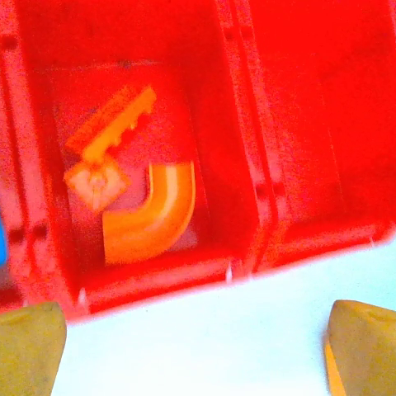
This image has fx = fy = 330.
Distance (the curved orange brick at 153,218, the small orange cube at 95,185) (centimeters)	4.4
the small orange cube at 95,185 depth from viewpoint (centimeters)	21.2
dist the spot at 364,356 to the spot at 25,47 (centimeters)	18.5
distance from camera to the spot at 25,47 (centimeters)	15.6
